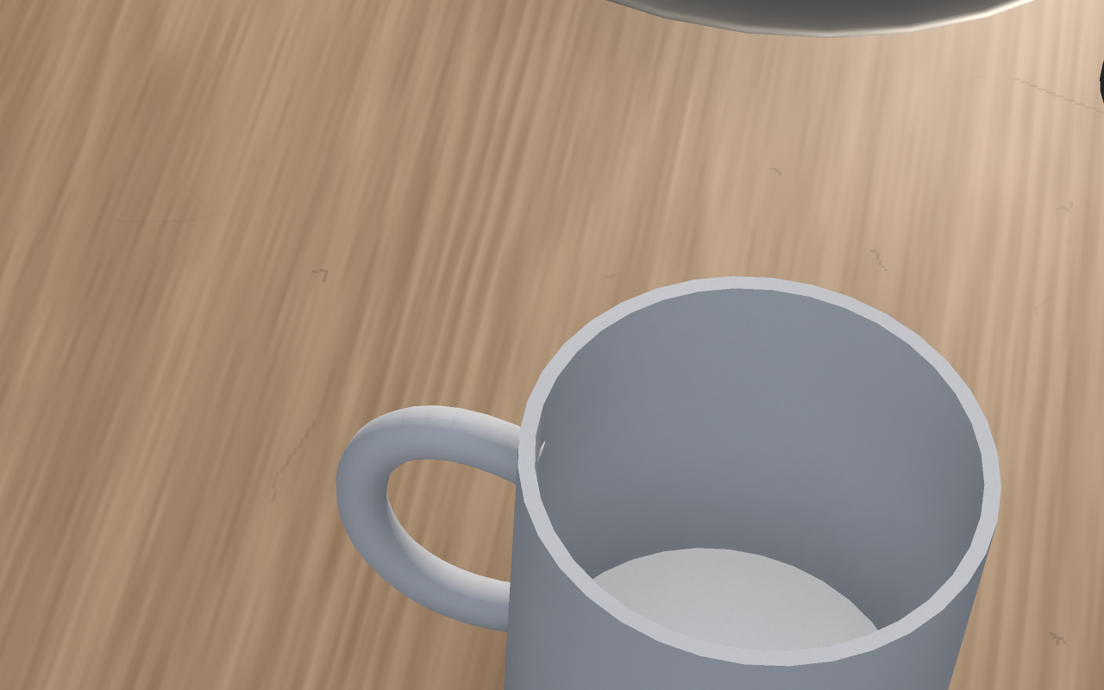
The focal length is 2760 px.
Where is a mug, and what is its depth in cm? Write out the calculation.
Location: (713, 499)
Edge pixels: (336, 483), (1000, 483)
Apparent span = 1000 - 336 = 664 px
Real span ≈ 12.6 cm
Distance from the camera = focal length × real span / apparent span = 2760 × 12.6 / 664 = 52.4 cm
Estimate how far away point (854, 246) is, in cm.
64.2
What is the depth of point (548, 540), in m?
0.478
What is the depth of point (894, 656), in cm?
47.3
